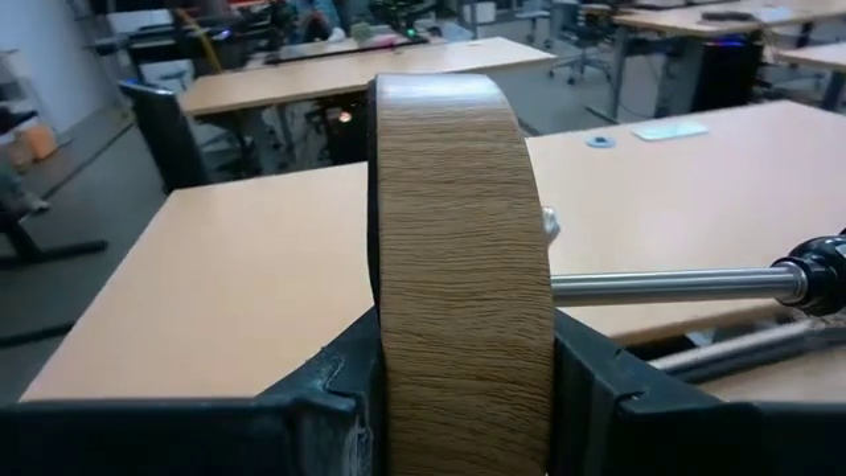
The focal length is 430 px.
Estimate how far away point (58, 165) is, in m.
3.80
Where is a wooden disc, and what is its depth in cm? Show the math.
Pixel: (465, 308)
Endpoints: (381, 277), (549, 273)
Size in pixels = √((549 - 381)² + (277 - 273)²) = 168 px
Real size ≈ 3.4 cm
Distance = focal length · real size / size in pixels = 430 · 3.4 / 168 = 8.7 cm
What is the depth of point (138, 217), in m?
2.80
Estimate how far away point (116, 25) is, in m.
2.64
